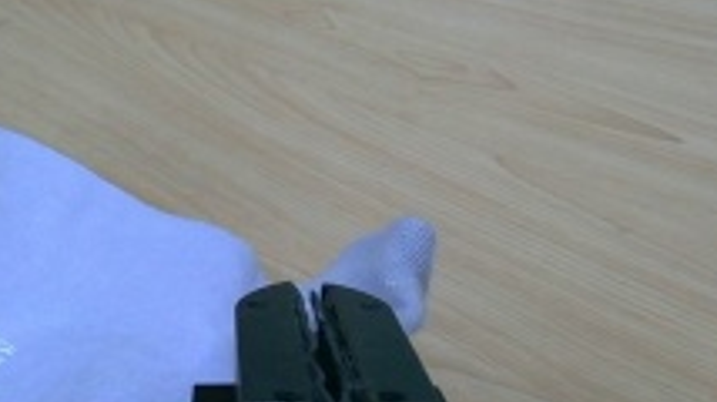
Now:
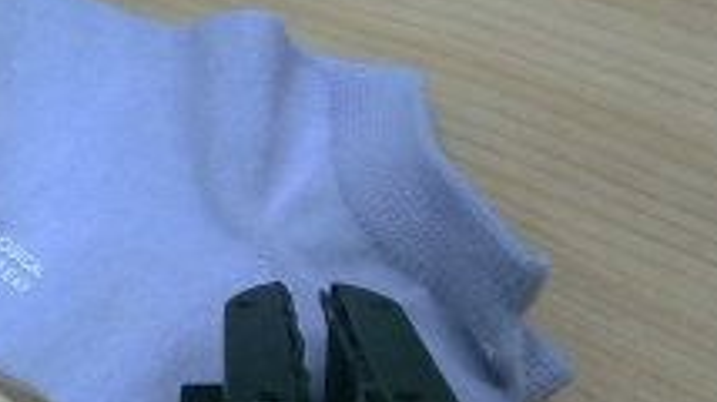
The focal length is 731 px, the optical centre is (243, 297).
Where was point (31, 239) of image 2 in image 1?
moved
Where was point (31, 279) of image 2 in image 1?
moved
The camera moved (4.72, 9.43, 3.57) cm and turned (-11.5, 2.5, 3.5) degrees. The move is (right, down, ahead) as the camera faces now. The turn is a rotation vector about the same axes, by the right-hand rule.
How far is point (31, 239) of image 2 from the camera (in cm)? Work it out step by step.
Same point in image 1: it moved, so can't triangulate
Depth by eye ≈ 12.3 cm
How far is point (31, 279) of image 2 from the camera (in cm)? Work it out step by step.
Same point in image 1: it moved, so can't triangulate
Depth by eye ≈ 11.7 cm
